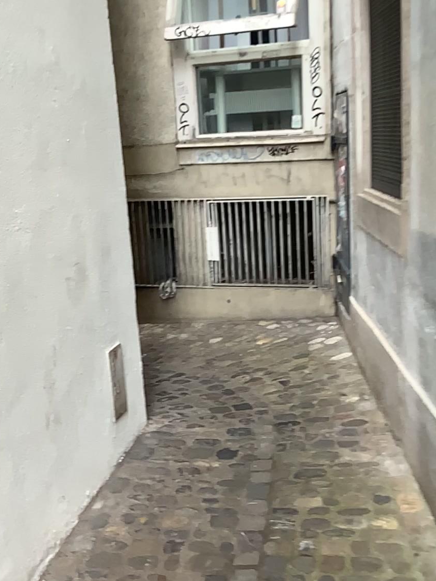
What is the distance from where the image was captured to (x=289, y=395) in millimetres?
4047

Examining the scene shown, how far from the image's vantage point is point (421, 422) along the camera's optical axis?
9.49 ft

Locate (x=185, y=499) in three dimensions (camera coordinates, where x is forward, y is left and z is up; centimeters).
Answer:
(306, 12, -79)

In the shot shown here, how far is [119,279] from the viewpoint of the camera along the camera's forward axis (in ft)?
11.5

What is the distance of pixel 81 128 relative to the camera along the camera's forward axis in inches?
122

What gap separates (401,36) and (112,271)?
56.3 inches

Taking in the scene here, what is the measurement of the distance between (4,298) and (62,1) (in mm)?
1169

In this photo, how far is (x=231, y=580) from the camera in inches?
100

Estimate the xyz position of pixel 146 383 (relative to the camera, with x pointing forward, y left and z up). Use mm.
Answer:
(4373, 379, -499)

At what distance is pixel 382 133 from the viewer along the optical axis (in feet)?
12.5

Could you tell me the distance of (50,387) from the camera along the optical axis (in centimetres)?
276

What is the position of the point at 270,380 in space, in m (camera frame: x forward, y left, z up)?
(4.30, -0.28, -0.47)

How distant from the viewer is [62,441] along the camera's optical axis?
2838 millimetres

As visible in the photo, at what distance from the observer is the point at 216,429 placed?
3683mm
